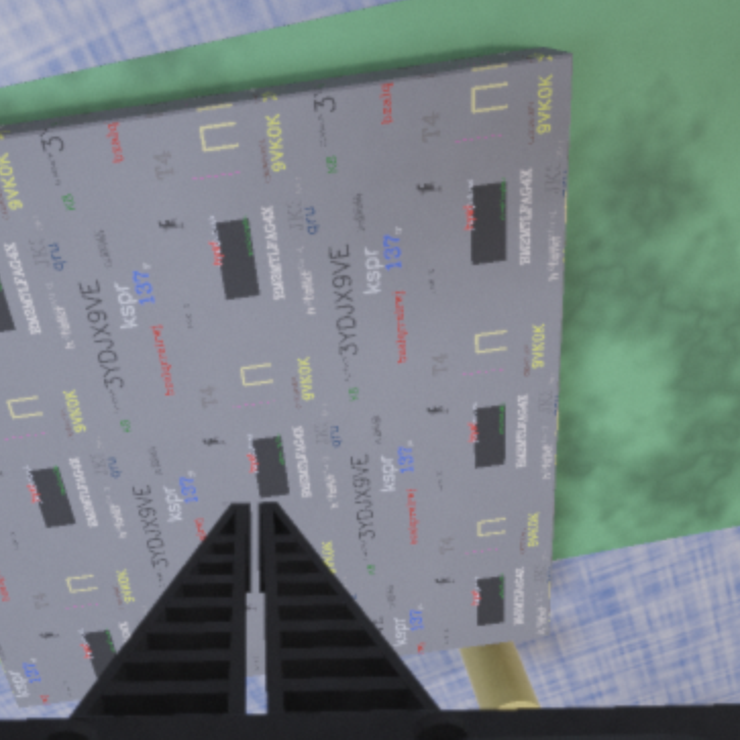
1. What distance along the pointing axis separates the jaws from the cylinder at (498, 675) (metres)?
around 0.100 metres
2. How far does the hand need to go straight ahead to be even with the box at (229, 347) (metres)?
around 0.098 metres
3. Say whether the cylinder at (498, 675) is left of the gripper. Yes or no?
no
